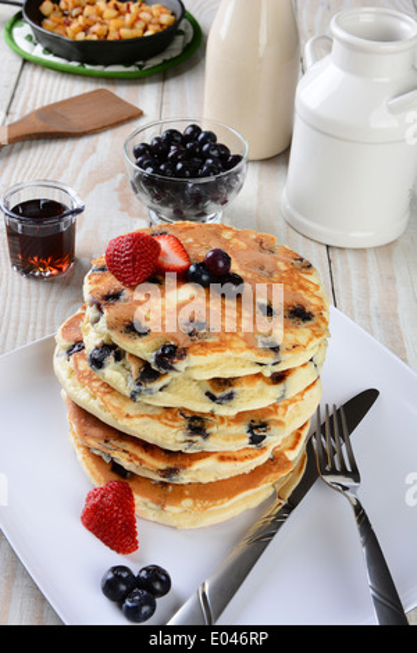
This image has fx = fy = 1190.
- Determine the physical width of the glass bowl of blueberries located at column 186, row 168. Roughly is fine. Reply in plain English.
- About 4 in.
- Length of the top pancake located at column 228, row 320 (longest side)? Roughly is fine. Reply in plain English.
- I'd put the top pancake located at column 228, row 320 at 5 in.
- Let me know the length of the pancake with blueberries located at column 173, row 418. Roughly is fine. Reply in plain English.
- 5 in, roughly.
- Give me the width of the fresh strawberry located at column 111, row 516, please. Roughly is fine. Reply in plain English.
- Close to 1 in.
